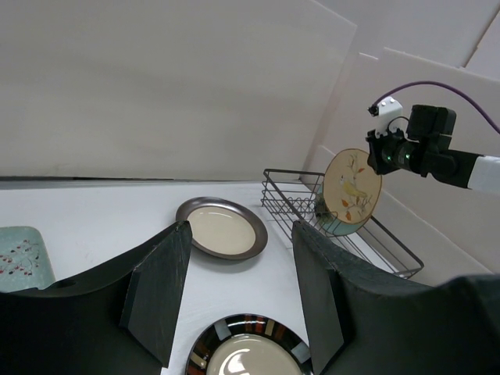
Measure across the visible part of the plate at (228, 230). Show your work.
Physical size ≈ 21.6 cm
Opposite edges: (177, 213), (266, 243)
Apparent size = √((266 − 177)² + (243 − 213)²) = 94 px
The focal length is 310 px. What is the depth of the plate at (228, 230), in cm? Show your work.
Distance from the camera = focal length × physical size / apparent size = 310 × 21.6 / 94 = 71.2 cm
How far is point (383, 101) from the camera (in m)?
0.616
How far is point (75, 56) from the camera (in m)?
0.594
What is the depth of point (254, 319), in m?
0.523
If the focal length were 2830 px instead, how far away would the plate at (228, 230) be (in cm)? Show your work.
Distance from the camera = focal length × physical size / apparent size = 2830 × 21.6 / 94 = 650.3 cm
